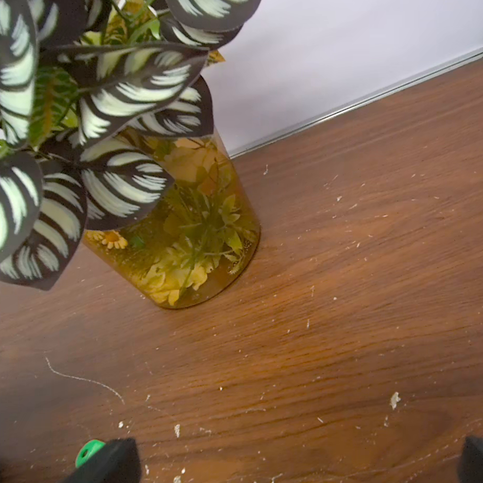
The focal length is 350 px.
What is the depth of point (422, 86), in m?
0.462
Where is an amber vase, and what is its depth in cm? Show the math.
Location: (180, 254)
Edge pixels: (146, 296), (216, 134)
Size in pixels = √((216 - 146)² + (296 - 134)²) = 176 px
True size ≈ 16.0 cm
Distance = focal length · true size / size in pixels = 350 · 16.0 / 176 = 31.8 cm
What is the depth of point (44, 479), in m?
0.296
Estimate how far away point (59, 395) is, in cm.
35.3
